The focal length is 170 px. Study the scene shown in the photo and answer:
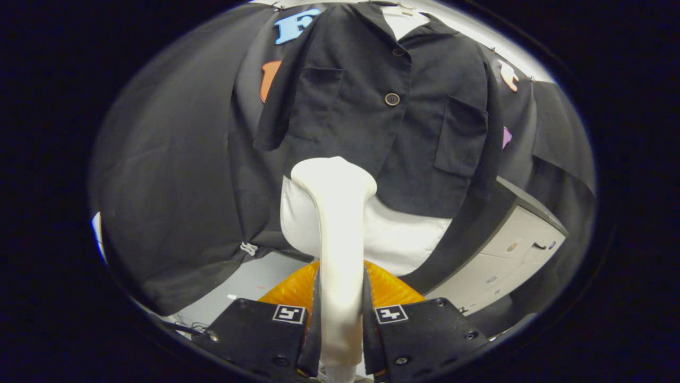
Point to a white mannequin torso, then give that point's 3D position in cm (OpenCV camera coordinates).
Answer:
(404,239), at (11.0, 9.7, 29.4)

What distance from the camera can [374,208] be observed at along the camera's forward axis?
10.99 inches

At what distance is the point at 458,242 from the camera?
0.34m

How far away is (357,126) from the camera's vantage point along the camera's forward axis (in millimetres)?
239

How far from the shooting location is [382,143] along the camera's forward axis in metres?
0.24

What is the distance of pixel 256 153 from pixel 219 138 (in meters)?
0.23

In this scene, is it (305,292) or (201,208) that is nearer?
(305,292)

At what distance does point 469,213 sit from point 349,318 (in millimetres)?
374

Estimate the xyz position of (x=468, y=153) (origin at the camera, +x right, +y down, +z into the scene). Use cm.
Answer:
(21.0, -7.8, 22.5)

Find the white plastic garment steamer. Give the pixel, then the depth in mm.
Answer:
(337, 223), 130 mm

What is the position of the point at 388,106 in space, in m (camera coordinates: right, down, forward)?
(0.065, -0.152, 0.221)

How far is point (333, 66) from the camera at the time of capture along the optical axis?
8.08 inches

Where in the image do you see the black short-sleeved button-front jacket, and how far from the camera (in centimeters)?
[382, 106], 22.3 centimeters

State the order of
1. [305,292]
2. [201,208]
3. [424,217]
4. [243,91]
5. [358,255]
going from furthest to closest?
[201,208] > [243,91] > [424,217] > [358,255] > [305,292]

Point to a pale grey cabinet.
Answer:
[520, 250]

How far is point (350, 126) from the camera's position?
241 millimetres

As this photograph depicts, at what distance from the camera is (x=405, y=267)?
1.055 ft

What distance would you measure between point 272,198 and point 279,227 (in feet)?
0.94

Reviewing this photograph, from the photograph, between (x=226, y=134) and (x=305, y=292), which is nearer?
(x=305, y=292)

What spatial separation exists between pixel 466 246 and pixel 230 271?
1.32 meters

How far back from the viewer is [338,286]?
101 millimetres
